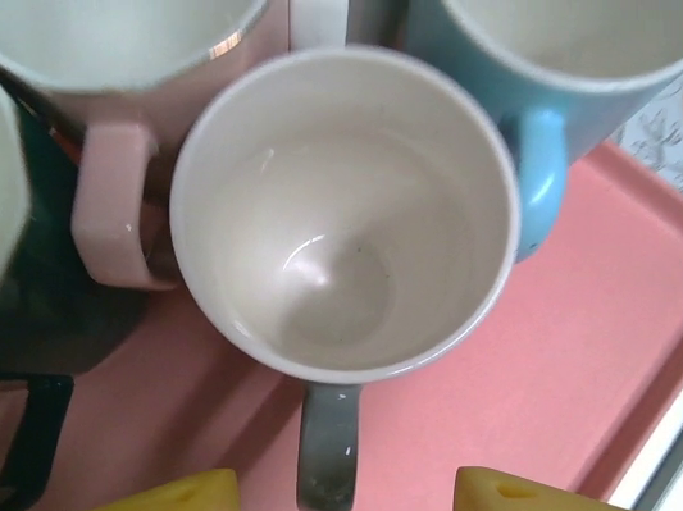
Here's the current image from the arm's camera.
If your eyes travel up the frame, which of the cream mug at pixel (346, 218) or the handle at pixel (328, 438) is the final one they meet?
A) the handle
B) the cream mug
B)
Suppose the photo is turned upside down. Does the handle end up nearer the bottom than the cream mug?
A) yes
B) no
B)
